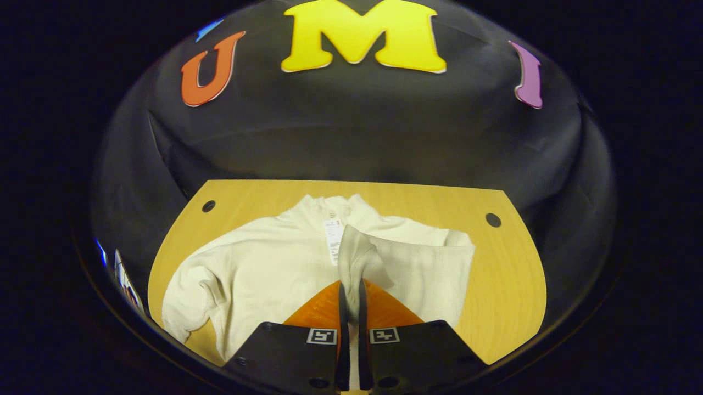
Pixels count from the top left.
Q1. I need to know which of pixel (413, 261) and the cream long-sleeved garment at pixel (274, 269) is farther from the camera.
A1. cream long-sleeved garment at pixel (274, 269)

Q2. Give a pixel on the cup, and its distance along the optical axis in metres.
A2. Cup not visible.

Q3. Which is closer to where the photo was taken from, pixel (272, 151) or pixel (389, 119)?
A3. pixel (389, 119)

